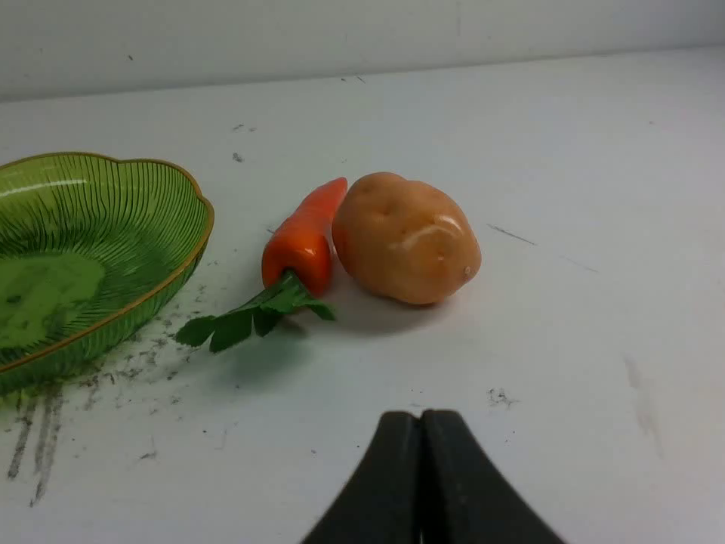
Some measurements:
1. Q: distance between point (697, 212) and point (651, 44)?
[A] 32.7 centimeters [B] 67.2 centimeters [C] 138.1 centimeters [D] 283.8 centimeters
A
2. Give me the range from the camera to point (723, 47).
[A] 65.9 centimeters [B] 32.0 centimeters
A
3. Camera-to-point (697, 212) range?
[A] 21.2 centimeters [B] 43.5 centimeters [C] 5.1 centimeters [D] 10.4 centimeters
B
